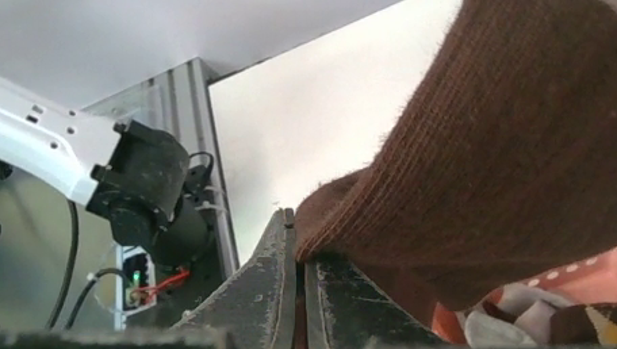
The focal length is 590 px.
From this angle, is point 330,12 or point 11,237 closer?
point 11,237

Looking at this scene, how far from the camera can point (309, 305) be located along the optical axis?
89 mm

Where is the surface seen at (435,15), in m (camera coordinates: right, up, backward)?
(0.151, 0.190, -0.693)

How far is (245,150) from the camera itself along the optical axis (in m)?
0.661

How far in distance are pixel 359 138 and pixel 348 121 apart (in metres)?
0.030

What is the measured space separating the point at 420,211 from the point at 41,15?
2.377 feet

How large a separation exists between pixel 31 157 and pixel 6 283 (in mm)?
264

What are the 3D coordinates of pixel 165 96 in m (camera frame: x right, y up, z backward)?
(-0.190, 0.104, -0.775)

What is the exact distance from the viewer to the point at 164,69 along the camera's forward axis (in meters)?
0.810

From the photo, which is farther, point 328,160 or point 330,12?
point 330,12

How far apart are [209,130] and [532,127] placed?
606 millimetres

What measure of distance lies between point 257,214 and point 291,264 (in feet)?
1.616

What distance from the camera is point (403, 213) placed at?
11.8 cm

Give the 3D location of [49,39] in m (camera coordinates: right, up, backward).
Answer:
(-0.334, 0.173, -0.743)

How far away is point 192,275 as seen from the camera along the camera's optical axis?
564 millimetres

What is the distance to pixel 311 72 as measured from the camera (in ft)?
2.313

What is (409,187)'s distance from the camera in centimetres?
11.6

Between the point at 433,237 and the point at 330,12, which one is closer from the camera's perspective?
the point at 433,237

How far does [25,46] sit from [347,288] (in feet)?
2.521

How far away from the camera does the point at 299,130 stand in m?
0.649

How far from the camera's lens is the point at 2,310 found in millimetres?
625

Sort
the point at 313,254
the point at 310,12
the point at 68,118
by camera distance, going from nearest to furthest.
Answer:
the point at 313,254, the point at 68,118, the point at 310,12

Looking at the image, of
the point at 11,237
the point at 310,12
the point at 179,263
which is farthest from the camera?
the point at 310,12
